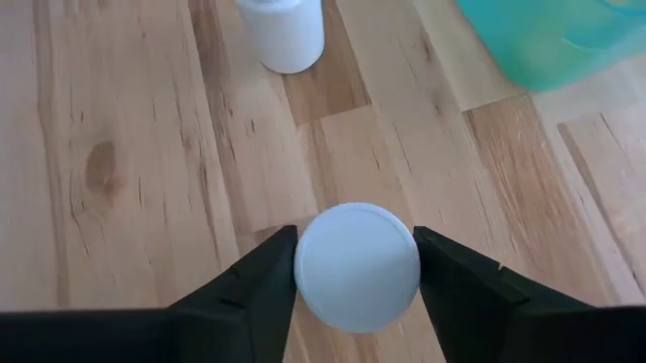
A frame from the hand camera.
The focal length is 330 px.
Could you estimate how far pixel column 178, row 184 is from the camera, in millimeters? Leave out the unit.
177
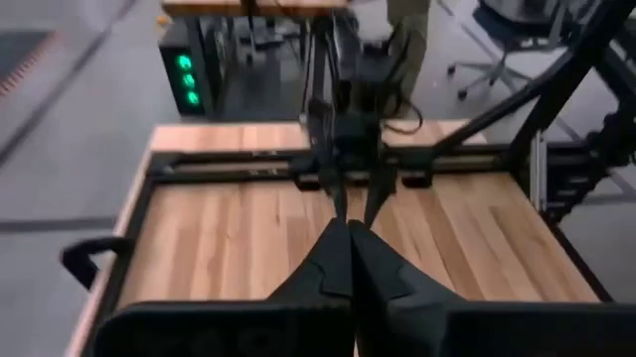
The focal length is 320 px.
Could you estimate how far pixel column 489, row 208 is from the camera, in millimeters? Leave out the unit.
613
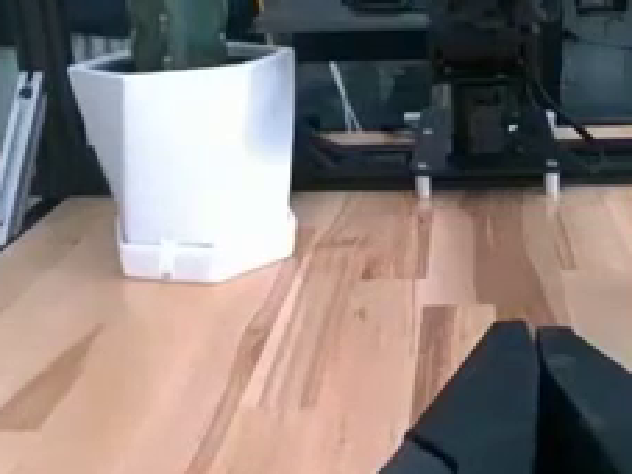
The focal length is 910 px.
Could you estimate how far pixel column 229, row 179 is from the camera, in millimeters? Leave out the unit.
615
